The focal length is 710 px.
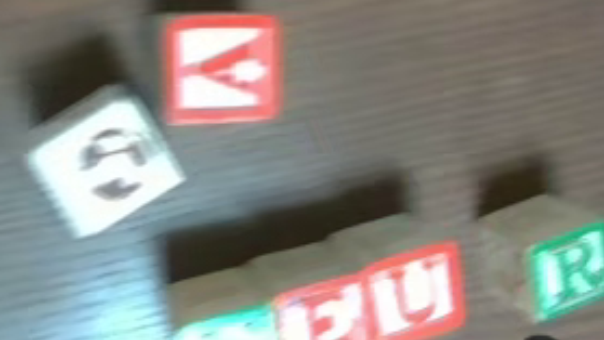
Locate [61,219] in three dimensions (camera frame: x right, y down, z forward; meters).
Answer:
(-0.078, 0.016, 0.220)

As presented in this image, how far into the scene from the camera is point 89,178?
0.190 meters

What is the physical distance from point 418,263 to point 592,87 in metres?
0.100

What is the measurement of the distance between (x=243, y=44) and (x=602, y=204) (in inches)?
6.55

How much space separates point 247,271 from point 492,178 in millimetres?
97

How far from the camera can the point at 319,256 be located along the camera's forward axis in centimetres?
24.2

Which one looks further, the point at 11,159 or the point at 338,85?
the point at 338,85

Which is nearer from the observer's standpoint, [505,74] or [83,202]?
[83,202]

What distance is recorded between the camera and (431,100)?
10.07 inches

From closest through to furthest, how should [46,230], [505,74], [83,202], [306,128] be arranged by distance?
1. [83,202]
2. [46,230]
3. [306,128]
4. [505,74]

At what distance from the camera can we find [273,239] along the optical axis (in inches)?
9.73

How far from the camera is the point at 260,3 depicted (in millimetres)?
226

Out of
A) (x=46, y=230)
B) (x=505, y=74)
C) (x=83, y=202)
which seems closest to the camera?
(x=83, y=202)

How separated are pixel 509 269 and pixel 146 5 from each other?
0.153 metres

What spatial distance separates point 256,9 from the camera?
0.742 feet

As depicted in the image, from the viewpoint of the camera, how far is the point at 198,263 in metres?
0.240

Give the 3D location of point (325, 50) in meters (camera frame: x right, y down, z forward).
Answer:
(0.007, -0.040, 0.238)

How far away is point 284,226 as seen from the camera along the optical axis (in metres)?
0.247

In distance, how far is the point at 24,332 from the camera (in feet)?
0.737

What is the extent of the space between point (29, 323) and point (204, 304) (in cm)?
6.0

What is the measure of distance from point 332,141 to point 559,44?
0.090m

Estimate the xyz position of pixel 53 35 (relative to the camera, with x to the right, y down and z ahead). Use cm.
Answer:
(-7.6, -4.1, 20.5)

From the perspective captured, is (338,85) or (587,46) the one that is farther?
(587,46)
